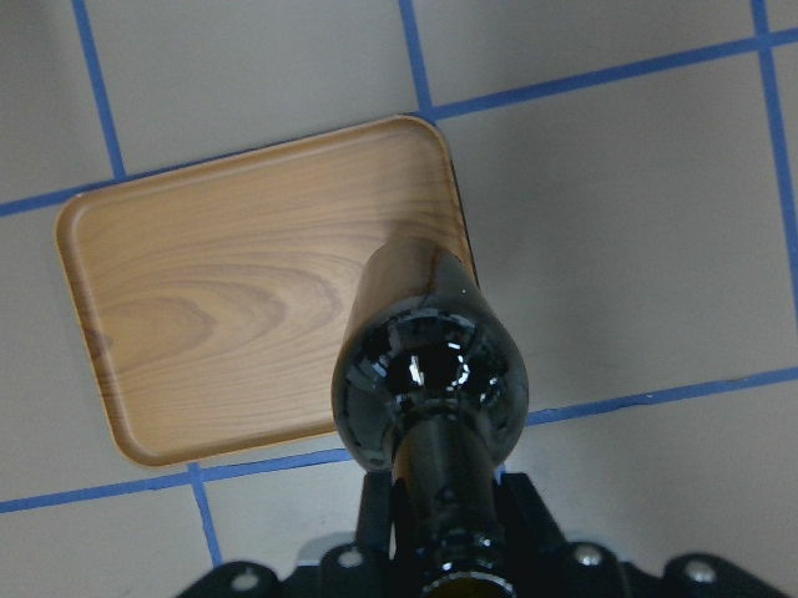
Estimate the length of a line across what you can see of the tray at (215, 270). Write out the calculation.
Real size ~ 22.5 cm
Edges: (241, 155), (312, 436)
Size in pixels = sqrt((312 - 241)**2 + (436 - 155)**2) = 290 px
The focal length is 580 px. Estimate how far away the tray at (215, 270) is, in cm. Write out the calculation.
Distance from the camera = focal length * real size / size in pixels = 580 * 22.5 / 290 = 45.0 cm
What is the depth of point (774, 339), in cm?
43.1
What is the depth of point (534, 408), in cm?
44.9
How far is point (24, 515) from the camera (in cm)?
48.8
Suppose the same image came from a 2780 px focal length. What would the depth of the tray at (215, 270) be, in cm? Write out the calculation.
Distance from the camera = focal length * real size / size in pixels = 2780 * 22.5 / 290 = 215.7 cm
